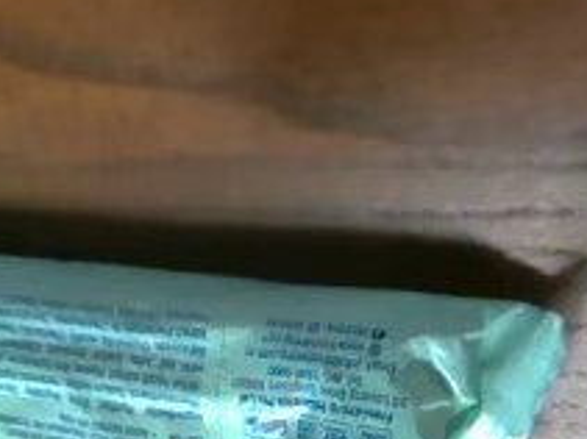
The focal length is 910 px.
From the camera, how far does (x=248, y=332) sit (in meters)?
0.124

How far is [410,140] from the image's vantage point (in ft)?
0.398

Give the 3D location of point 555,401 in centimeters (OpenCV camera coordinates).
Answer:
(3.5, 2.5, 12.6)

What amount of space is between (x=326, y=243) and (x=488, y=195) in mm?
24

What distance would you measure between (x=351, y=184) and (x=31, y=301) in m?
0.054

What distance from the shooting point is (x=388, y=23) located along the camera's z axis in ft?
0.386

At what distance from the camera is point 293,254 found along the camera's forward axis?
0.134 m

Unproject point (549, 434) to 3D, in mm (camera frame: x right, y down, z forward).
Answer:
(35, 30, 128)

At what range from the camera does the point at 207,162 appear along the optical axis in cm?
13.5

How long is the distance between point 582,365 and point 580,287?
0.43 inches

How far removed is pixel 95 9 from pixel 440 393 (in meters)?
0.074

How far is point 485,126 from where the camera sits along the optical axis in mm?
117

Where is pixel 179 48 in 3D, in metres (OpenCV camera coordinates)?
(-0.017, -0.024, 0.131)

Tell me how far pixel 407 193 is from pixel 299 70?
2.2 cm

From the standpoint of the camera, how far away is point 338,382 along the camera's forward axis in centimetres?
11.5

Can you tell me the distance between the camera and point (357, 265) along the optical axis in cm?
13.1

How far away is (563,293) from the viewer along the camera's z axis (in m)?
0.120
